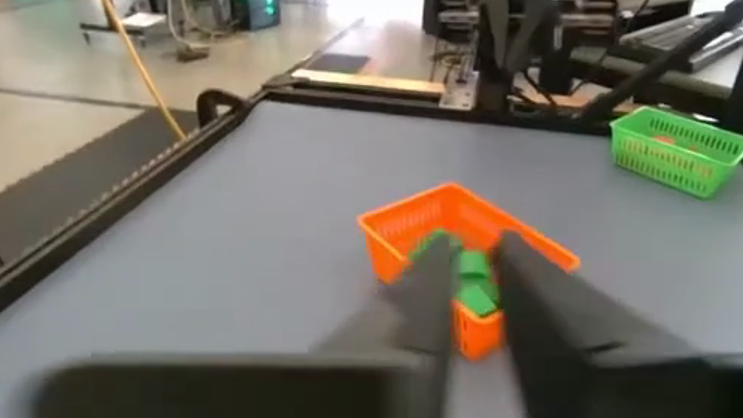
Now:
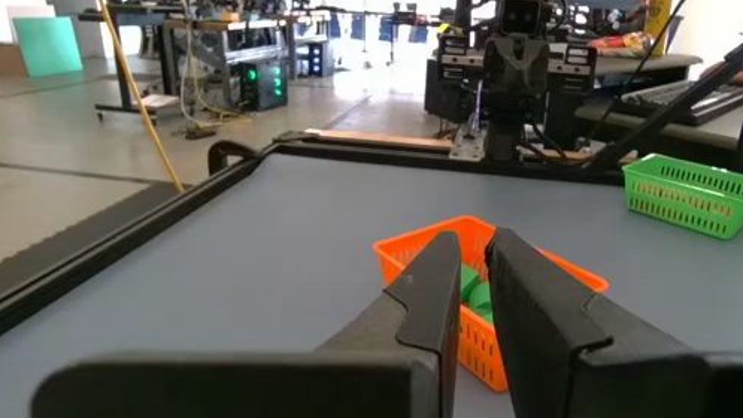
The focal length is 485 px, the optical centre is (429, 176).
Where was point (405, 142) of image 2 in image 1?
[395, 87]
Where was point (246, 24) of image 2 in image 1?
out of view
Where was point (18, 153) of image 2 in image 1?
[6, 76]
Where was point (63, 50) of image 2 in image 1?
out of view
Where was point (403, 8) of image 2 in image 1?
out of view
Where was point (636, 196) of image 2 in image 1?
[622, 152]
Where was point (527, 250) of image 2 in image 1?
on the gripper
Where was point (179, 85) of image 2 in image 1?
[166, 3]
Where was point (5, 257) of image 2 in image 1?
[7, 185]
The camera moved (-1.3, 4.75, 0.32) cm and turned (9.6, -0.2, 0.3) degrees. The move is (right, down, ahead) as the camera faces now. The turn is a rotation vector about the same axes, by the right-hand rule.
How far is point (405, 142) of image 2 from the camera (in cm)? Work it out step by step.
In image 1: (395, 87)
Lens distortion: small
Corrected for the turn = (395, 87) rotated by (-9.6, 0.2, -0.3) degrees = (397, 169)
Shift in y = 169 - 142 = 27 px
Pixels from centre = 169 - 176 = -7 px
Depth = (focal length * move down - pixels from centre * move ahead) / shift = (485 * 4.75 - (-7) * 0.32) / 27 = (2303.75 - (-2.24)) / 27 = 2305.99 / 27 = 85.4 cm
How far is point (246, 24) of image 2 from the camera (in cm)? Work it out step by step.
In image 1: out of view, so can't triangulate
Estimated depth ≈ 447.8 cm
